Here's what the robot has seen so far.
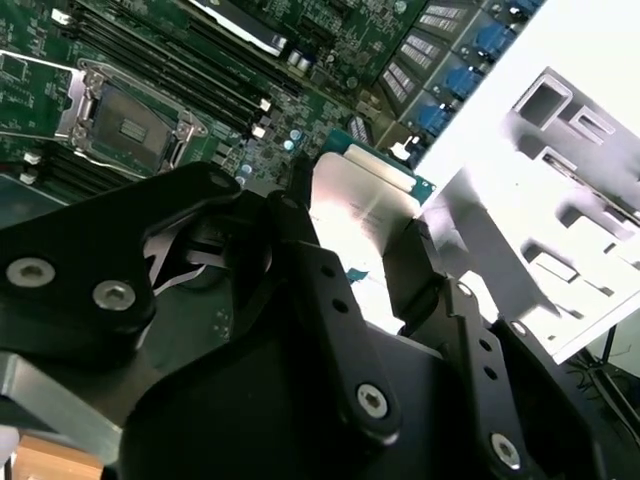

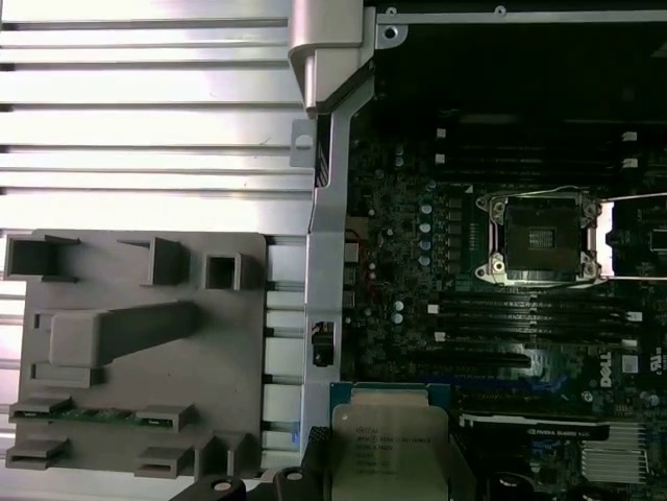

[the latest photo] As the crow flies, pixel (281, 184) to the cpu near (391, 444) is 26.4 cm.
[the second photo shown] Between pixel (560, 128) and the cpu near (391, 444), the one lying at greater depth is pixel (560, 128).
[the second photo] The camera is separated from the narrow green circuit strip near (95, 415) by 33.9 cm.
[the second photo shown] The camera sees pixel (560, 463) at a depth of 31.1 cm.
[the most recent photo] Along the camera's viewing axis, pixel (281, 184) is 36.0 cm out.
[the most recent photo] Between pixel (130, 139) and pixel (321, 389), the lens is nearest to pixel (321, 389).
